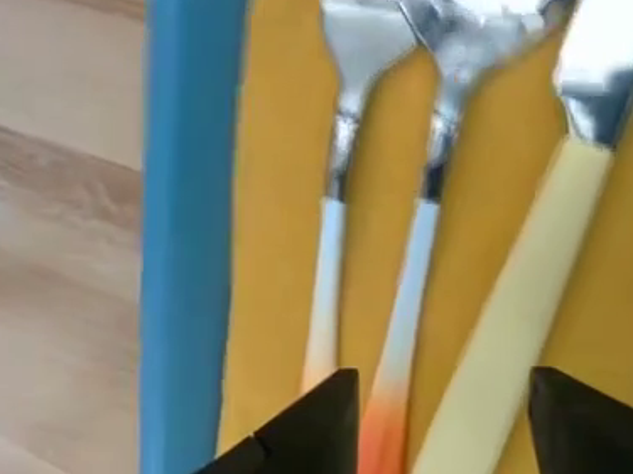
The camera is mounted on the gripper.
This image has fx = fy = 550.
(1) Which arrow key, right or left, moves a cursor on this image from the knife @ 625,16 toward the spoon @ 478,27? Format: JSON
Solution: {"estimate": "left"}
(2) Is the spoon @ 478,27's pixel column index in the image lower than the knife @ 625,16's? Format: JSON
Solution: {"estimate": "yes"}
